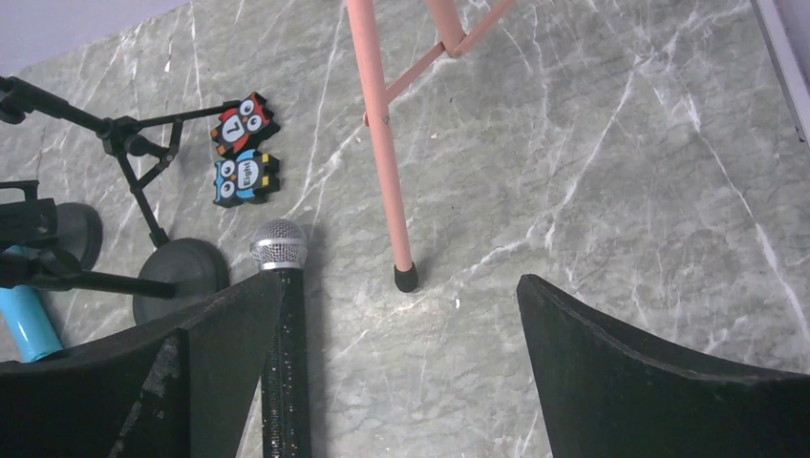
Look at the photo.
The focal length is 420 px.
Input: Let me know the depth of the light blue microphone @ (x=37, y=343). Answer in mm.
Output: 452 millimetres
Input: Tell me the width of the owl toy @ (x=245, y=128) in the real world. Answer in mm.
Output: 67 millimetres
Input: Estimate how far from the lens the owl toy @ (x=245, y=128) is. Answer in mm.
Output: 435 millimetres
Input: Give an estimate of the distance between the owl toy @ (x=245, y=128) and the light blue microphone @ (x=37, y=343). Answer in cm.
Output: 33.4 centimetres
